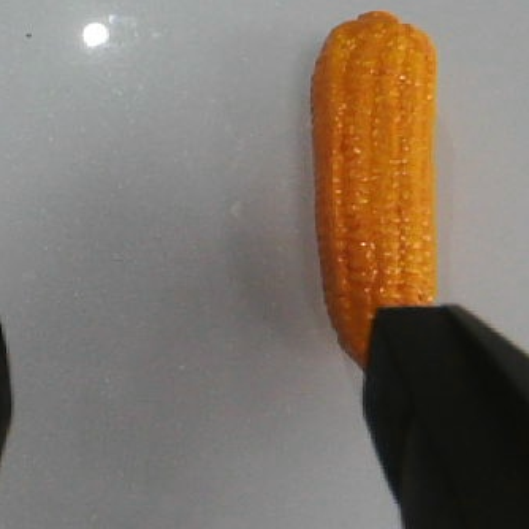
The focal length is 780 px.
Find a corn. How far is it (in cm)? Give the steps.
Pixel: (372, 79)
Opposite edges: (315, 188), (433, 188)
Span in pixels = 433 − 315 = 118 px
Real span ≈ 4.1 cm
Distance = focal length × real span / span in pixels = 780 × 4.1 / 118 = 27.1 cm
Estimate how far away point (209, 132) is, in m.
0.334
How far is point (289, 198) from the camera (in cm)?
32.0
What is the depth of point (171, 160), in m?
0.331
